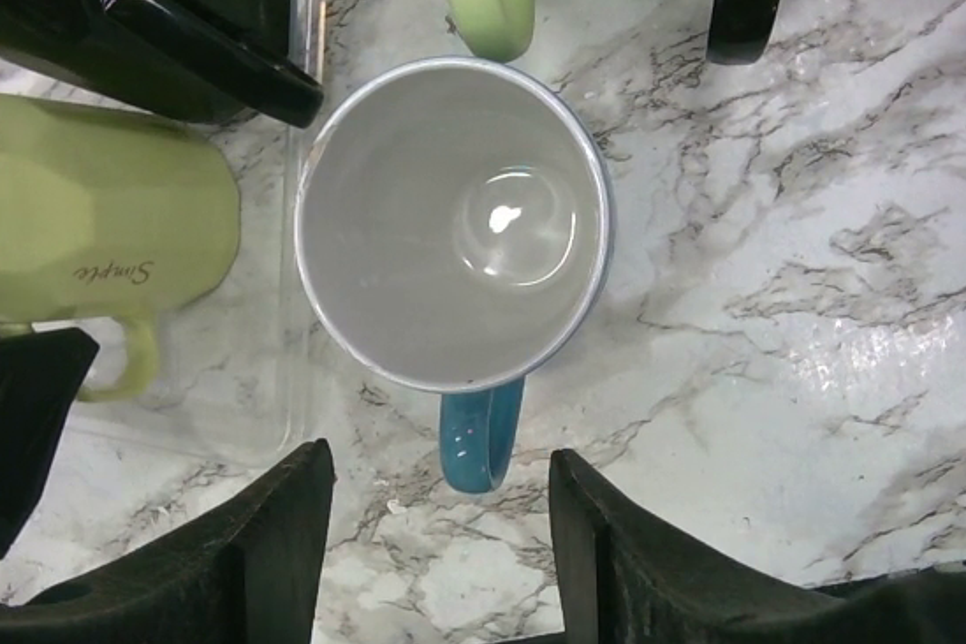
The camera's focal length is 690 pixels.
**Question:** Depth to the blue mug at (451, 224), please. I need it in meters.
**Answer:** 0.273

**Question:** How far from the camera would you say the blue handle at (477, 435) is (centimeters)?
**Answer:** 19.8

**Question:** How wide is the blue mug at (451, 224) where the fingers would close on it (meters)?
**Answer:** 0.079

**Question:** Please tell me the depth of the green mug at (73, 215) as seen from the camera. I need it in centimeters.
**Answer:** 22.1

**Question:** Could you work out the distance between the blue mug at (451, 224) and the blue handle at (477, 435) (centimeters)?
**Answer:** 10.8

